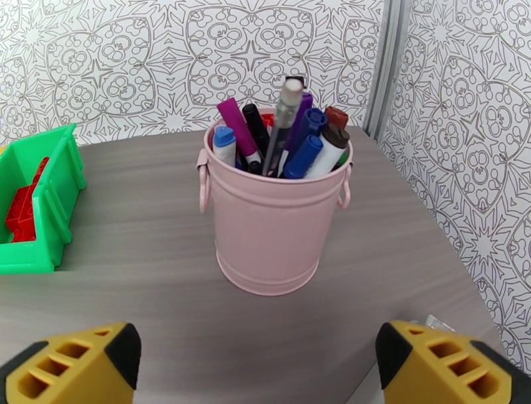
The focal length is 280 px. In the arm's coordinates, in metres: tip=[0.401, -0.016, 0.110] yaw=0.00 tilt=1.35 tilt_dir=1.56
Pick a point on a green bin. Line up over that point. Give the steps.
Green bin: pixel (62, 181)
Spot straight below the gripper: (264, 393)
Gap right in the picture ≈ -0.212 m
Gap up in the picture ≈ 0.158 m
Picture right, in the arm's axes = (cos(yaw), sin(yaw)) = (cos(0.00), sin(0.00)) = (1.000, 0.000)
Picture up, in the arm's axes = (-sin(yaw), cos(yaw)) = (0.000, 1.000)
Move = gap right × picture right + gap up × picture up = -0.212 × (1.000, 0.000) + 0.158 × (0.000, 1.000) = (-0.212, 0.158) m
Goal = tip + move = (0.401, -0.016) + (-0.212, 0.158) = (0.189, 0.142) m
Length of the move = √((-0.212)² + 0.158²) = 0.264 m
Already lined up (within 0.02 m)? 0.264 ≥ 0.02, so no
